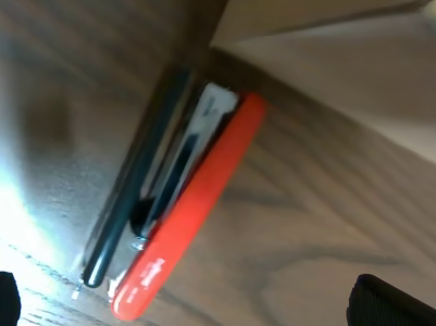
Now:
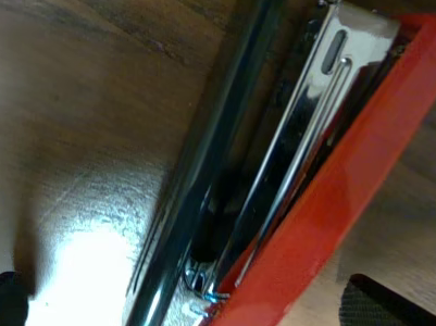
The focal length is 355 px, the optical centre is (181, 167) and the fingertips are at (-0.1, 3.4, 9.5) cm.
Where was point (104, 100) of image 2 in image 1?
[84, 121]
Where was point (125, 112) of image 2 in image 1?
[96, 128]
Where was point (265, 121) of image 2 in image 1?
[176, 140]
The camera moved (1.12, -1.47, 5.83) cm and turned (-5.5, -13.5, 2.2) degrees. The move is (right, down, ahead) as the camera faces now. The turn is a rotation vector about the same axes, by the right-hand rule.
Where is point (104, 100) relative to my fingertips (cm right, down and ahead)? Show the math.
In image 1: (84, 121)
Lens distortion: small
Without the rotation = (84, 121) rotated by (5.5, 13.5, -2.2) degrees = (167, 90)
Shift in x = 167 - 104 = 63 px
Pixels from centre = 167 - 181 = -14 px
Depth = (focal length × move right - pixels from centre × move ahead) / shift = (355 × 1.12 - (-14) × 5.83) / 63 = (397.6 - (-81.62)) / 63 = 479.22 / 63 = 7.6 cm
Right of the camera = (x - centre x) × depth / focal length = (104 - 181) × 7.6 / 355 = -1.6 cm
Down from the camera = (y - centre y) × depth / focal length = (100 - 167) × 7.6 / 355 = -1.4 cm
From the fingertips = (right, down, depth) - fingertips = (-1.6, -1.4, 7.6) - (-0.1, 3.4, 9.5) = (-1.5, -4.8, -1.9) cm
Between the fingers? no
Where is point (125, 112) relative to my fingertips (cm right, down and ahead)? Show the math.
In image 1: (96, 128)
Lens distortion: small
Without the rotation = (96, 128) rotated by (5.5, 13.5, -2.2) degrees = (179, 96)
Shift in x = 179 - 125 = 54 px
Pixels from centre = 179 - 181 = -2 px
Depth = (focal length × move right - pixels from centre × move ahead) / shift = (355 × 1.12 - (-2) × 5.83) / 54 = (397.6 - (-11.66)) / 54 = 409.26 / 54 = 7.6 cm
Right of the camera = (x - centre x) × depth / focal length = (125 - 181) × 7.6 / 355 = -1.2 cm
Down from the camera = (y - centre y) × depth / focal length = (112 - 167) × 7.6 / 355 = -1.2 cm
From the fingertips = (right, down, depth) - fingertips = (-1.2, -1.2, 7.6) - (-0.1, 3.4, 9.5) = (-1.1, -4.6, -1.9) cm
Between the fingers? no
